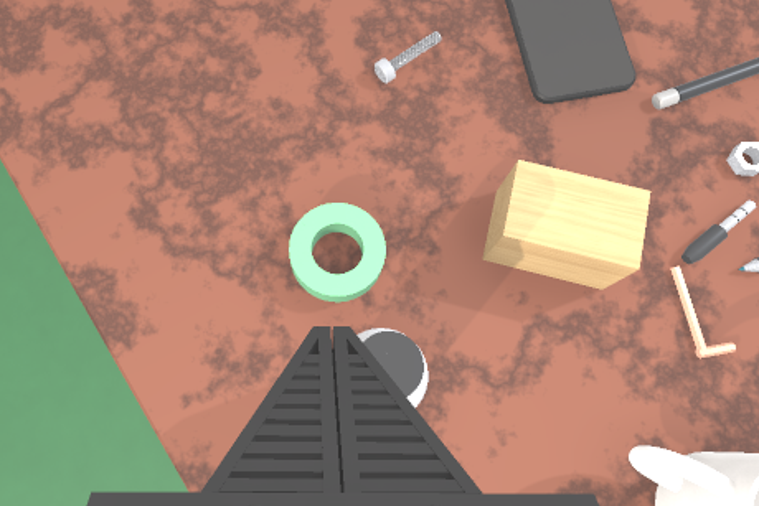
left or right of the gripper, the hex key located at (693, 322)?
Right.
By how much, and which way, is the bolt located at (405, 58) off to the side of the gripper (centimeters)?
6.1 centimeters to the right.
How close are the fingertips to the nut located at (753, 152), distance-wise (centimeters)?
39.3 centimeters.
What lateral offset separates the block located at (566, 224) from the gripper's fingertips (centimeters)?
13.9 centimeters to the right.
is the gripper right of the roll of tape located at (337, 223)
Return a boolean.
False
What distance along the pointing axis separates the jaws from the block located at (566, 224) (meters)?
0.190 meters.
